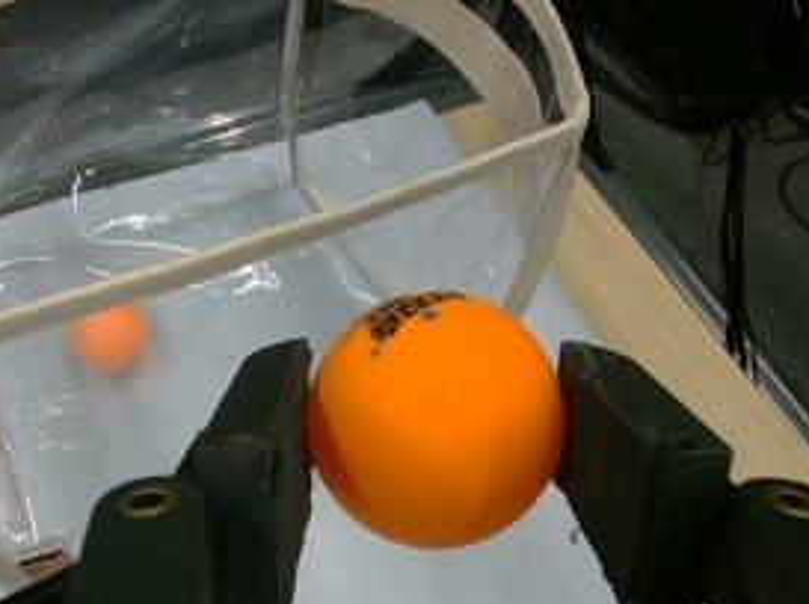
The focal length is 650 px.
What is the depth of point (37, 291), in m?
0.382
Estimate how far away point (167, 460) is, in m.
0.346
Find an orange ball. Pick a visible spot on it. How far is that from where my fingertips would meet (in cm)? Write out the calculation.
Where the fingertips would meet: pixel (431, 404), depth ≈ 11.2 cm
Orange ball: pixel (108, 333), depth ≈ 34.4 cm
Ahead = object depth − fingertip depth = 34.4 − 11.2 = 23.2 cm
Right of the fingertips ≈ -15.5 cm
Down from the fingertips ≈ -2.1 cm
Distance = √(ahead² + right² + down²) = √(23.2² + (-15.5)² + (-2.1)²) = 28.0 cm
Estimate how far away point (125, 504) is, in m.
0.068
